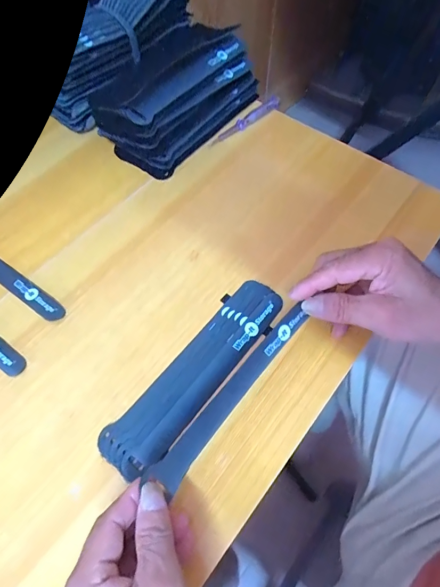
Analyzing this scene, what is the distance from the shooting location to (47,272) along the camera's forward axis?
14.88 inches

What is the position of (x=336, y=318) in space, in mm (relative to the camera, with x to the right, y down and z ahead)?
(94, 21, 300)

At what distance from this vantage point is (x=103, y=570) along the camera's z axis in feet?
0.651

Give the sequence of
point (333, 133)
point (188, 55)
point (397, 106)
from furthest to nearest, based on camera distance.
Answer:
1. point (333, 133)
2. point (397, 106)
3. point (188, 55)

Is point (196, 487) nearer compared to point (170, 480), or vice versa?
point (170, 480)

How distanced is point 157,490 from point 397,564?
241 millimetres

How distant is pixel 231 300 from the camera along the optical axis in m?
0.357

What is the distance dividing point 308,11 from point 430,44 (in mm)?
270

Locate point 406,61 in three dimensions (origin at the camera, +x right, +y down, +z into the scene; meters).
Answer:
(0.394, -0.490, 0.782)

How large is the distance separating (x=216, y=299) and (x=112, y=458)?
163mm

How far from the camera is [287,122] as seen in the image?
47.2 cm

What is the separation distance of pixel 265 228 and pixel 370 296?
18.3 centimetres

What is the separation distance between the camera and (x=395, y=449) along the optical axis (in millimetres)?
383

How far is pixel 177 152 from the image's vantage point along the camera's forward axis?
43.0cm

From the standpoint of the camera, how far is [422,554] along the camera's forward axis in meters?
0.324

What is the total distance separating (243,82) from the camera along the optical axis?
474mm

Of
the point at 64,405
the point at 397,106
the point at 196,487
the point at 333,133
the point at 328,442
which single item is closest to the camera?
the point at 196,487

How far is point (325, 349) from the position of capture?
1.086 feet

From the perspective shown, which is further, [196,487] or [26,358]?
[26,358]

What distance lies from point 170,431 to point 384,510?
237 millimetres

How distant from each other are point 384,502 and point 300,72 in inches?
39.17

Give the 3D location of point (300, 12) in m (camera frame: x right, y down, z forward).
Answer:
(0.177, -0.615, 0.811)

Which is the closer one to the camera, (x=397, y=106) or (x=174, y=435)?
(x=174, y=435)
